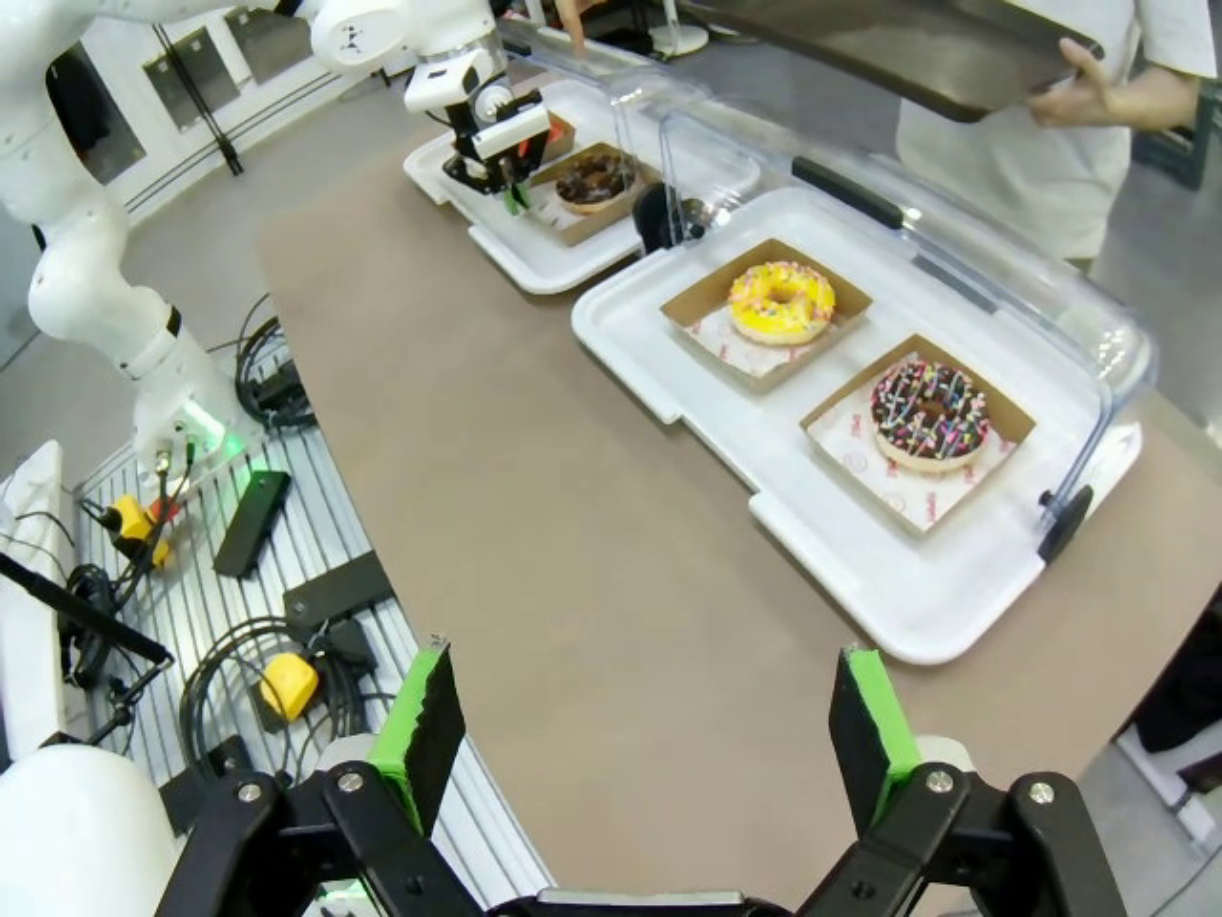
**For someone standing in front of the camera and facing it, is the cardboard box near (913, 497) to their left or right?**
Left

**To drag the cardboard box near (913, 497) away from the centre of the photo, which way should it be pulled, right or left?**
Right

